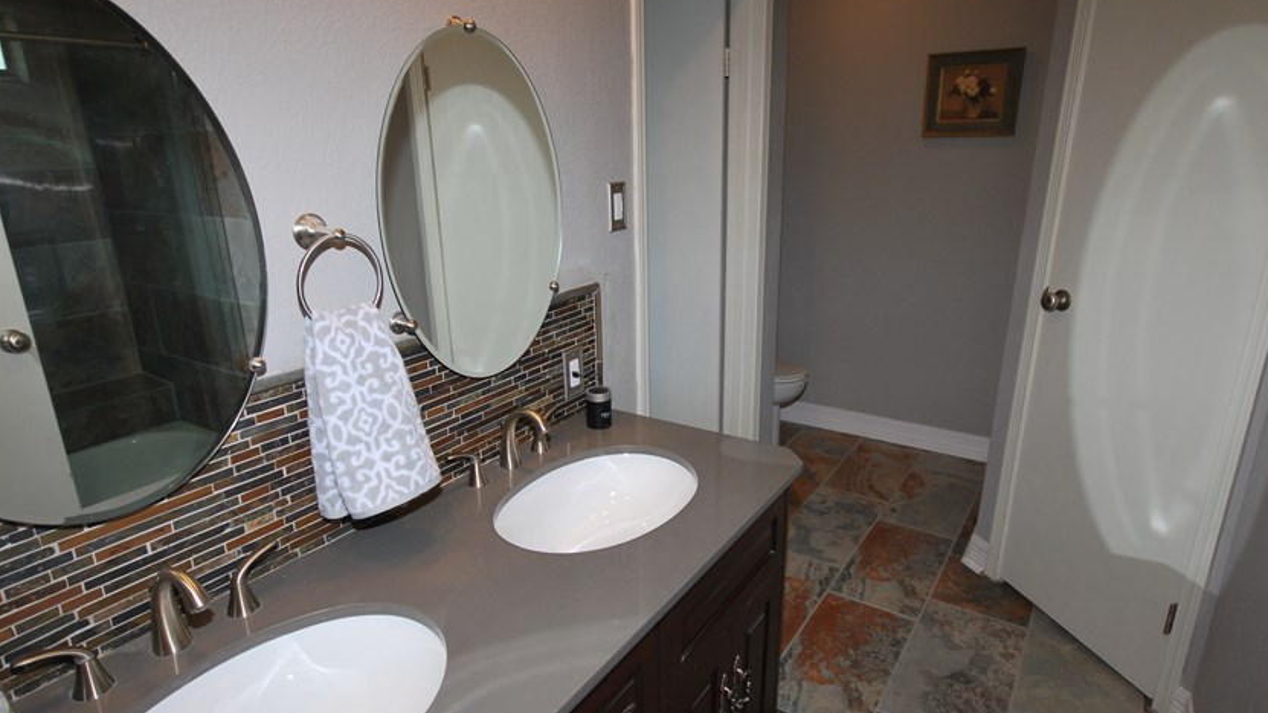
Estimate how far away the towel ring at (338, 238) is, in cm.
108.5
